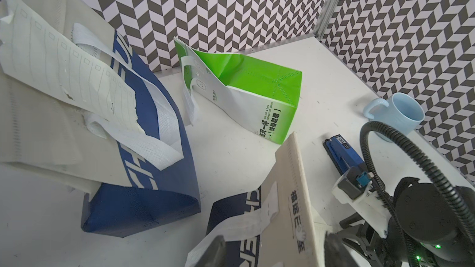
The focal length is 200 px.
- What offset, measured in the gripper's frame, separates the fingertips from the receipt at (40, 57)? Answer in a sentence.
- From the current fingertip position, the receipt at (40, 57) is reached by moving 6.3 inches to the left, 2.4 inches up and 3.5 inches forward.
